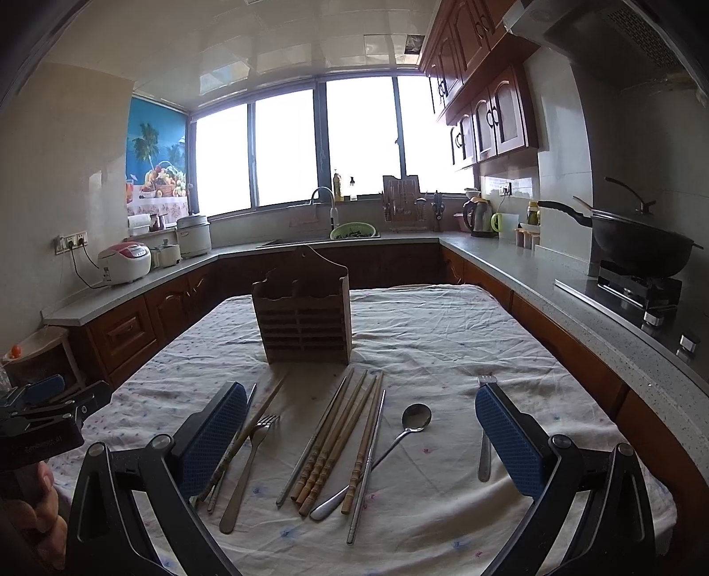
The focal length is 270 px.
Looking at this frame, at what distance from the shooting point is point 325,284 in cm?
44.6

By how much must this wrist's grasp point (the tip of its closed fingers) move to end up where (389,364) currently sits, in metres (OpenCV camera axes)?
(0.044, 0.058, 0.288)

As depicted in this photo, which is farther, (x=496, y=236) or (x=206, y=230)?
(x=206, y=230)

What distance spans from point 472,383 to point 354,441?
0.185m

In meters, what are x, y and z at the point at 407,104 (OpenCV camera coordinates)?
(0.406, -1.717, 1.868)

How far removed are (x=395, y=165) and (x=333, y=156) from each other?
536 millimetres

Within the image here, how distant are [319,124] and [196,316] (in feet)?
5.945

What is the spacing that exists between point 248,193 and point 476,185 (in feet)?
6.616

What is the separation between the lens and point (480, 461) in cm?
22.4

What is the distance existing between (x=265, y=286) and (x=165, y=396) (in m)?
0.255

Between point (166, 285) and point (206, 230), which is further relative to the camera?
point (206, 230)

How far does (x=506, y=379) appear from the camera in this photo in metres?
0.344

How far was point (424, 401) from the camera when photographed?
0.329 meters

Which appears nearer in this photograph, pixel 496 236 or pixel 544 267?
pixel 544 267

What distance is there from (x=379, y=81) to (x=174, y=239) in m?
2.183

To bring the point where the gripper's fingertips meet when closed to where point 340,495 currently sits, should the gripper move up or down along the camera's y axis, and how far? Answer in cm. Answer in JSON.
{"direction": "down", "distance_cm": 13.9}

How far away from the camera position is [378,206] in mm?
1971

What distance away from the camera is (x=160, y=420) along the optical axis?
28.3cm

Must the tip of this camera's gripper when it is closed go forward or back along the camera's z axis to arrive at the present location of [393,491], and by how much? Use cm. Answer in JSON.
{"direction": "forward", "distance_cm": 7.8}

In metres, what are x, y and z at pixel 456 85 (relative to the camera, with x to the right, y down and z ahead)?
(0.551, -1.258, 1.120)

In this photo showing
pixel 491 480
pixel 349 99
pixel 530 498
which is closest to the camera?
pixel 530 498

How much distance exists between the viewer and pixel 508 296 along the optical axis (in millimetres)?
698

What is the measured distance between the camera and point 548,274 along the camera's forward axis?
66.7 centimetres

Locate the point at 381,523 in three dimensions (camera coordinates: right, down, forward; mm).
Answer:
(18, 183, 173)

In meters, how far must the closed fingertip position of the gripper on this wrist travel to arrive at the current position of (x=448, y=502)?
0.167

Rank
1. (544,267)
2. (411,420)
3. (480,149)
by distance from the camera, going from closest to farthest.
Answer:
(411,420) → (544,267) → (480,149)

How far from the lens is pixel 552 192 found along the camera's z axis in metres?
0.777
